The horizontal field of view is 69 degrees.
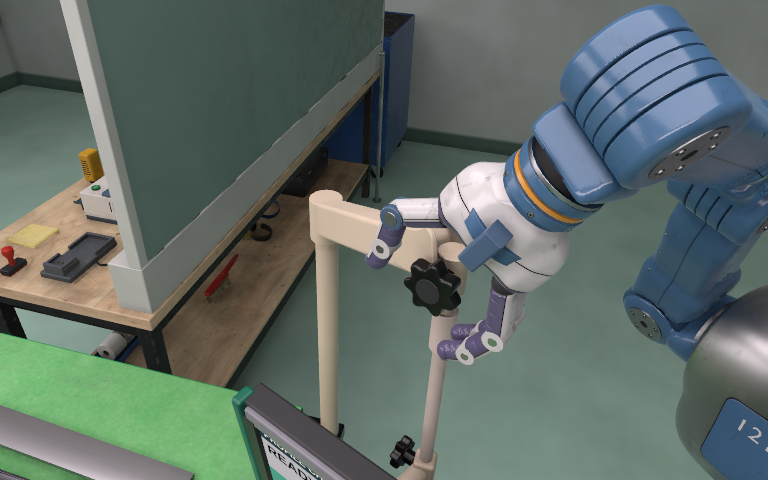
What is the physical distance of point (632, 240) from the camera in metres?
3.38

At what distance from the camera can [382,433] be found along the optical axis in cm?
216.0

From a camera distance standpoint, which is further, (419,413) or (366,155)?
(366,155)

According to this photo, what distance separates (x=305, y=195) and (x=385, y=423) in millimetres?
1426

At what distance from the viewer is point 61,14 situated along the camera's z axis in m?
4.65

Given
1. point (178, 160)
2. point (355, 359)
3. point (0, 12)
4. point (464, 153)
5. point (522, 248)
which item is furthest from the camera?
point (0, 12)

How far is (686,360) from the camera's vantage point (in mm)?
762

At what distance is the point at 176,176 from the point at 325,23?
1.12 m

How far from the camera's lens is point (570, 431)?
7.238 ft

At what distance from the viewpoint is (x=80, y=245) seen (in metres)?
1.61

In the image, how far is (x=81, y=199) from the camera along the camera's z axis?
1.72m

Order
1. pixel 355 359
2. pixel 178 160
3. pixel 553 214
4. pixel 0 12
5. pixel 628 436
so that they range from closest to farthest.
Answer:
pixel 553 214 → pixel 178 160 → pixel 628 436 → pixel 355 359 → pixel 0 12

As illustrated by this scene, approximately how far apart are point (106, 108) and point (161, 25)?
0.26 meters

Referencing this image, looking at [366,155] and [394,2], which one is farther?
[394,2]

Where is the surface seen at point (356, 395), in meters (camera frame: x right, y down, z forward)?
(-0.113, 0.638, 2.309)

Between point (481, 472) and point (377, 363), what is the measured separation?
0.65 metres

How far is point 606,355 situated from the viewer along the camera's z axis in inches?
100.95

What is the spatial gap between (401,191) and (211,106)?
7.627 ft

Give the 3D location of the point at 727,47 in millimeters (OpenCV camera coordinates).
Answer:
(2172, -1217, 3560)

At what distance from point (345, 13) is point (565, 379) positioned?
6.083 ft

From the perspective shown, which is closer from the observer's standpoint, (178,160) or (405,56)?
(178,160)

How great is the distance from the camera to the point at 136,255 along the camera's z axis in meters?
1.31

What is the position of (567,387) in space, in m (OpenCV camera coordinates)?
(0.780, 0.627, 2.394)
